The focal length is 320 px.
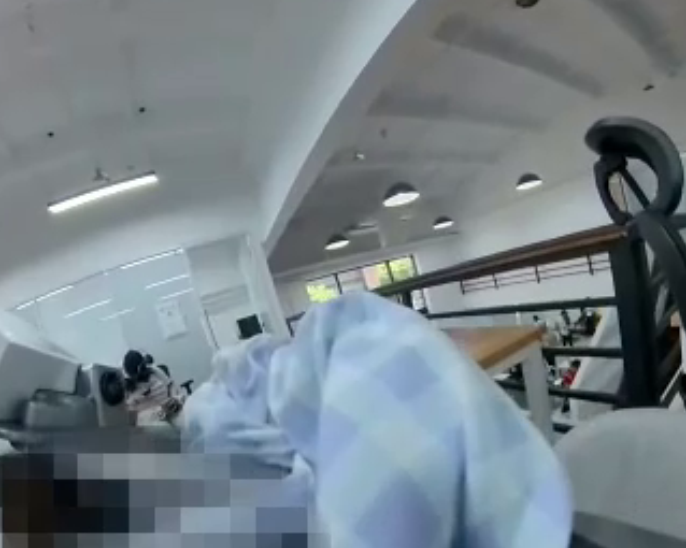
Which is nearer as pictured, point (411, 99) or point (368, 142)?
point (411, 99)

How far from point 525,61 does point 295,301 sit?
227.00 inches

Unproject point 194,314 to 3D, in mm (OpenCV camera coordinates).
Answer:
(-1945, 473, 4309)

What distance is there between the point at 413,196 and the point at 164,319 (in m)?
3.513

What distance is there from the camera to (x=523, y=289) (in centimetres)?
571.1

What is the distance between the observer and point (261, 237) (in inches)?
181.18

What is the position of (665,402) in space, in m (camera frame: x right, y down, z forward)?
(1.223, 0.456, 0.779)

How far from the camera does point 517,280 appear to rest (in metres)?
5.796

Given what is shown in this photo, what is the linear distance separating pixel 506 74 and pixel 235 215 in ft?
12.907

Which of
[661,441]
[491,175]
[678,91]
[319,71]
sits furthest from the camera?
[491,175]

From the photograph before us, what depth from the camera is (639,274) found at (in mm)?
695

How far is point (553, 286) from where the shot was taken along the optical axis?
5.198 metres

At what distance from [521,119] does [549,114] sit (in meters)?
0.535

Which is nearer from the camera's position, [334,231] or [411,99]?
[411,99]

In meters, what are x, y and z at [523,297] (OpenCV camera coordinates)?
(3.494, 0.366, 5.715)

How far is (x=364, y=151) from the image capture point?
17.609 feet

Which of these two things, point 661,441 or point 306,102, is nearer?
point 661,441

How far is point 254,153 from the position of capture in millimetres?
3884

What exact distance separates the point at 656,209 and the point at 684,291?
0.113 metres

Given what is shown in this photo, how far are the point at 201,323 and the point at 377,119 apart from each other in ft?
11.686

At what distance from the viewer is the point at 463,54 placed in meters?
3.301

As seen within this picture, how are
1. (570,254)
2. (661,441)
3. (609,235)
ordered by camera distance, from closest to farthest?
(661,441) → (609,235) → (570,254)

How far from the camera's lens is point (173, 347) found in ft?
13.629
